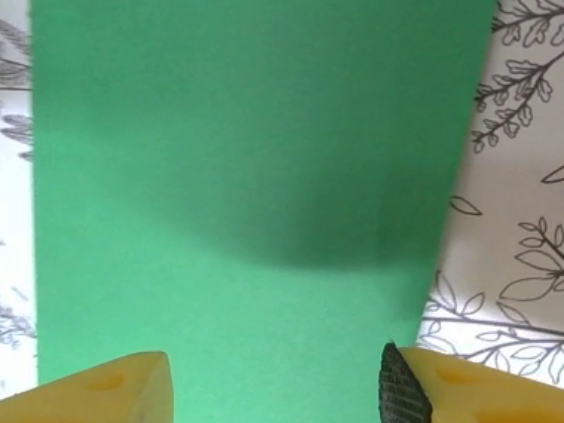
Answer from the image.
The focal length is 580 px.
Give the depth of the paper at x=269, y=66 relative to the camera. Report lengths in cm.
11 centimetres.
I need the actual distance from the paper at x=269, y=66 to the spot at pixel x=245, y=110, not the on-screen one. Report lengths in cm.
1 centimetre.
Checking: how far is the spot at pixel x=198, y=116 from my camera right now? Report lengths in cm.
12 centimetres.
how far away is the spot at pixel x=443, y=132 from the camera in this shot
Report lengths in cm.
10 centimetres.
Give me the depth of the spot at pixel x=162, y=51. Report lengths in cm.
11 centimetres.
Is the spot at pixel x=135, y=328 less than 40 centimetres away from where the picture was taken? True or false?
True.
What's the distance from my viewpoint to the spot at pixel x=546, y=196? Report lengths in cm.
9 centimetres.
